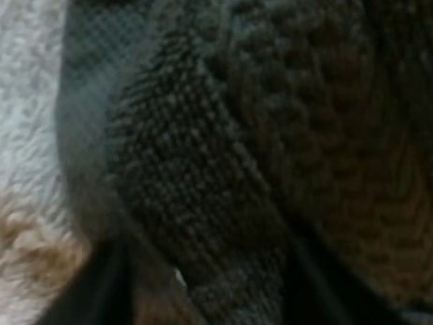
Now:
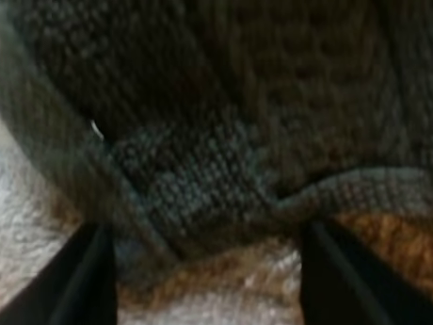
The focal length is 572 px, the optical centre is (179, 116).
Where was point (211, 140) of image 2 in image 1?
[279, 278]
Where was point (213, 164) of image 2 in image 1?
[280, 297]
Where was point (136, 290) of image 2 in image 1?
out of view
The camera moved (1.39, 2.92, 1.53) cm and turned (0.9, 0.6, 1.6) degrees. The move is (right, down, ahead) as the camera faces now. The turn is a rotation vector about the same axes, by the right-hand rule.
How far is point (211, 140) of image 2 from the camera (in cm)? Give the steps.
Same point in image 1: (279, 278)
Lens distortion: small
Without the rotation = (279, 278) rotated by (-0.9, -0.6, -1.6) degrees = (278, 285)
Parallax in y = 285 - 140 = 145 px
Pixels from centre = 285 - 116 = 169 px
Depth = (focal length · move down - pixels from centre · move ahead) / parallax = (572 · 2.92 - 169 · 1.53) / 145 = (1670.24 - 258.57) / 145 = 1411.67 / 145 = 9.7 cm
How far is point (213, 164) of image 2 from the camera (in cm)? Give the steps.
Same point in image 1: (280, 297)
Lens distortion: small
Without the rotation = (280, 297) rotated by (-0.9, -0.6, -1.6) degrees = (279, 304)
Parallax in y = 304 - 164 = 140 px
Pixels from centre = 304 - 116 = 188 px
Depth = (focal length · move down - pixels from centre · move ahead) / parallax = (572 · 2.92 - 188 · 1.53) / 140 = (1670.24 - 287.64) / 140 = 1382.6 / 140 = 9.9 cm
